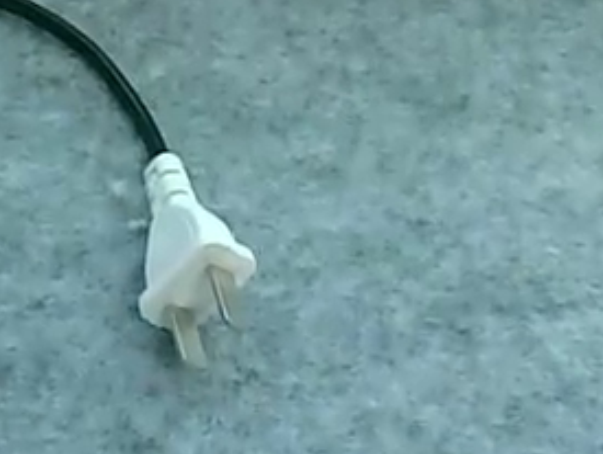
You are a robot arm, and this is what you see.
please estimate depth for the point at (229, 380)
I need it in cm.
19.6 centimetres
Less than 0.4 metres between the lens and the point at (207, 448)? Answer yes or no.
yes
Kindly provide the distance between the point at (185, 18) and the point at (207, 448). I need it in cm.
11.6 centimetres
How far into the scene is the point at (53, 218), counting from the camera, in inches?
8.5 inches
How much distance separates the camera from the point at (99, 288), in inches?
8.1 inches
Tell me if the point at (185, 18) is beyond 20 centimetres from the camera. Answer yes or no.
yes
